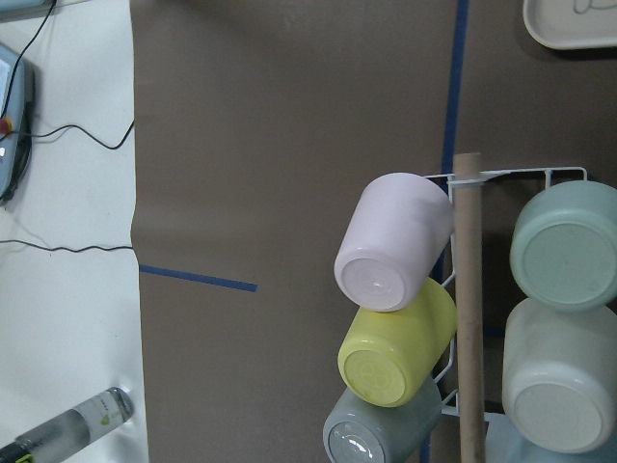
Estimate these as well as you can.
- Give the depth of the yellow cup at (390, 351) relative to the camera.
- Approx. 11.4 in
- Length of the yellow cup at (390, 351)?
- Approx. 3.8 in
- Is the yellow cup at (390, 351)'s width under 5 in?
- Yes
